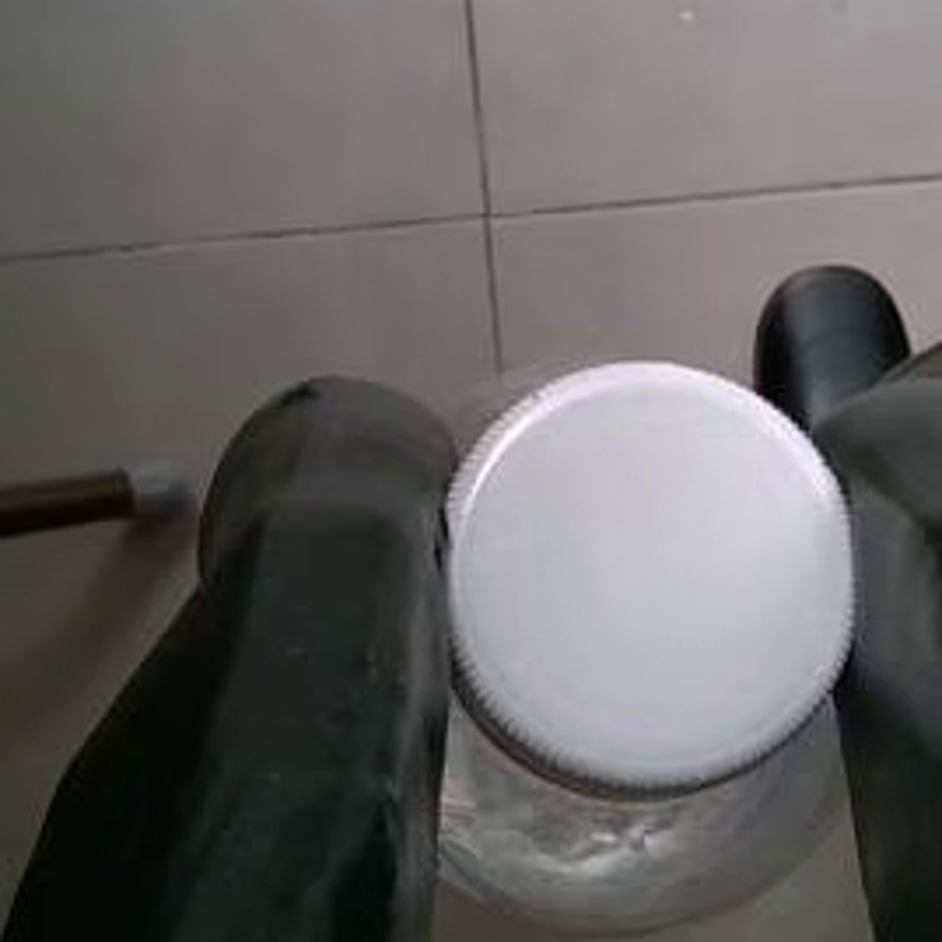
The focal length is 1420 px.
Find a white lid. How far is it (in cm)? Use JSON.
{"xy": [653, 537], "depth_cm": 8.8}
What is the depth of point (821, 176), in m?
0.639
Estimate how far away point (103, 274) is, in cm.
65.4
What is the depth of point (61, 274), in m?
0.655
